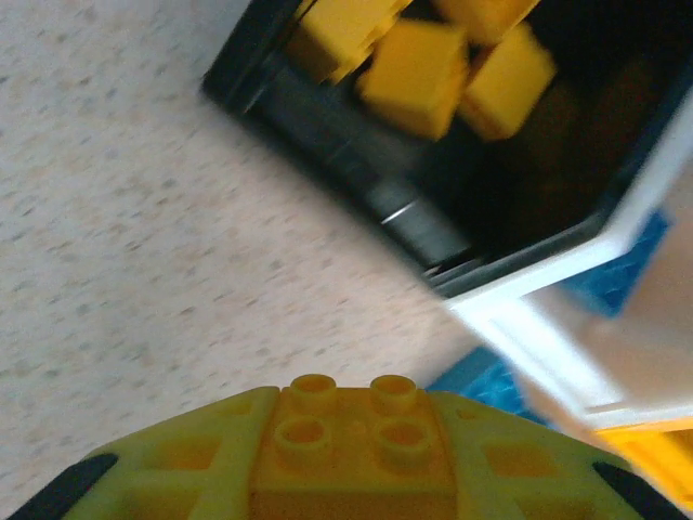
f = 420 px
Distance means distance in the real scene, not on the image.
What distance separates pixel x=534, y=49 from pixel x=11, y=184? around 21.2 cm
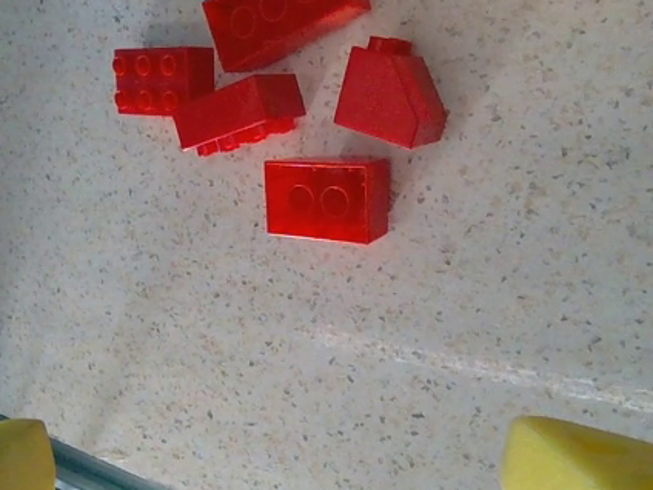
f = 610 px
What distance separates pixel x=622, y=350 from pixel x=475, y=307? around 5.3 cm
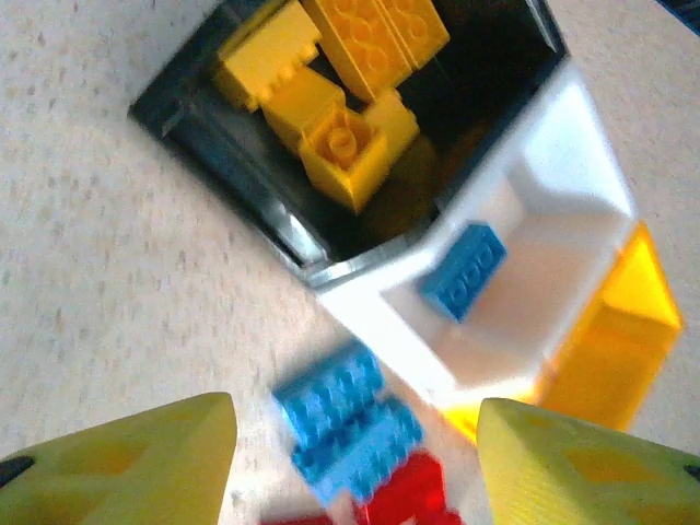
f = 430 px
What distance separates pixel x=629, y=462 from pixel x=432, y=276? around 21.7 cm
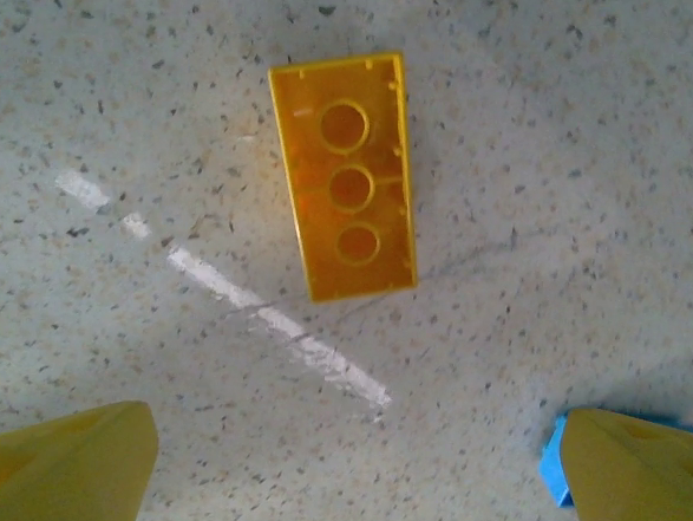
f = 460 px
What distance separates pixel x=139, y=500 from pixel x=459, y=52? around 13.4 cm
